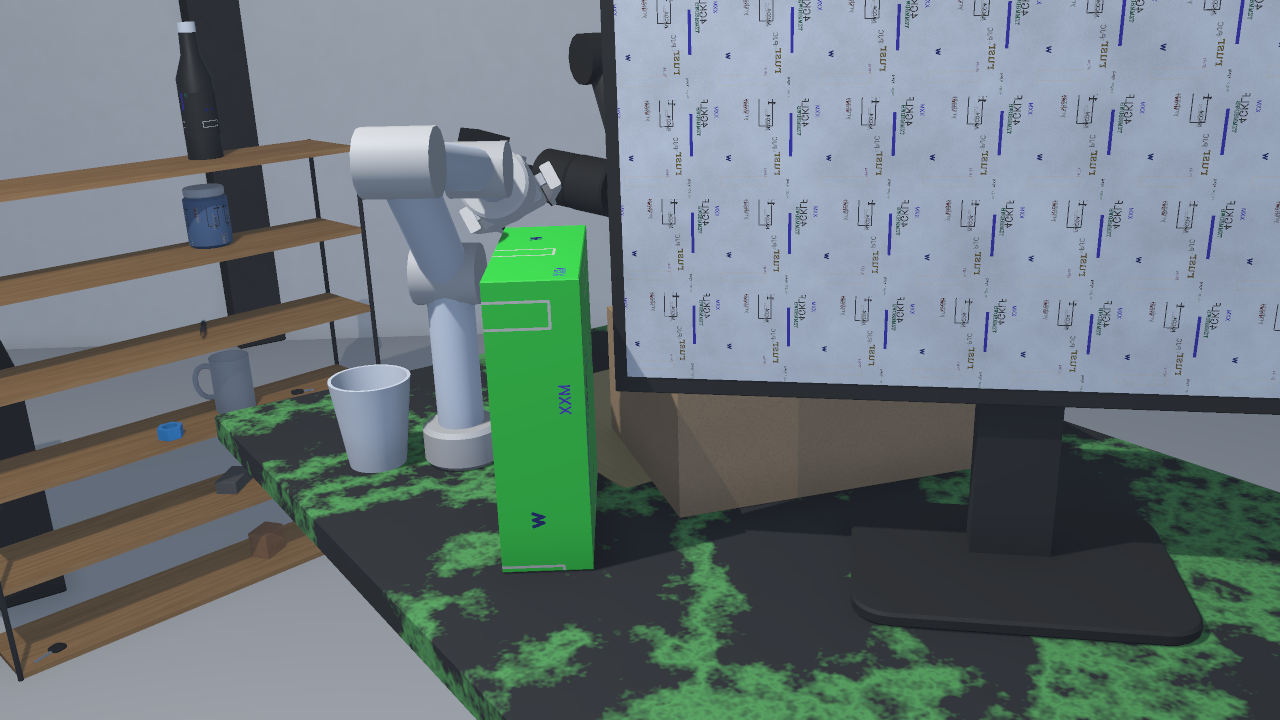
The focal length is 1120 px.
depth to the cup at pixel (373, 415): 95.9 cm
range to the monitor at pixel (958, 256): 72.1 cm
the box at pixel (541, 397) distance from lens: 76.5 cm
